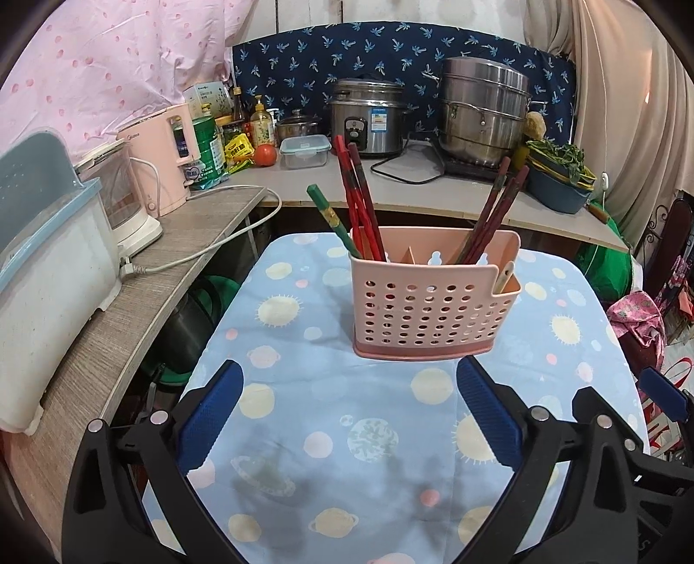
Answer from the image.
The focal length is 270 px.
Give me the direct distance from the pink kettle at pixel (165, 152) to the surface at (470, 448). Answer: That's roughly 29.6 in.
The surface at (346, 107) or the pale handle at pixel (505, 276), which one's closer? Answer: The pale handle at pixel (505, 276) is closest.
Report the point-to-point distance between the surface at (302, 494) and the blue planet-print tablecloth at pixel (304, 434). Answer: Close to 2.7 in.
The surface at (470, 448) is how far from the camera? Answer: It's 8.6 in away.
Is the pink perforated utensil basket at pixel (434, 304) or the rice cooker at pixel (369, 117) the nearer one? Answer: It's the pink perforated utensil basket.
